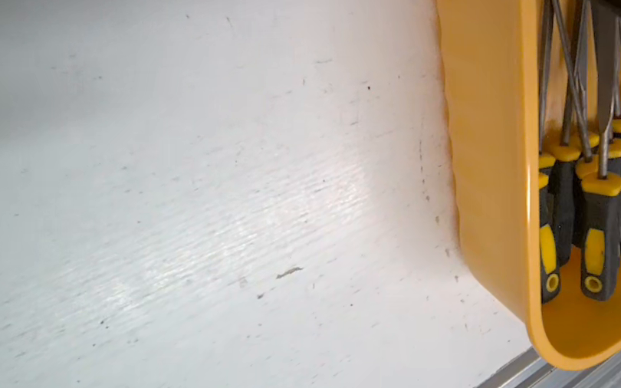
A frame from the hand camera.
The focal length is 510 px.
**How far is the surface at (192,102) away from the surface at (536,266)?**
0.126 m

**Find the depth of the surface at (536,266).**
0.170 m

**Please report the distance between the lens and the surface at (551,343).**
0.199 m

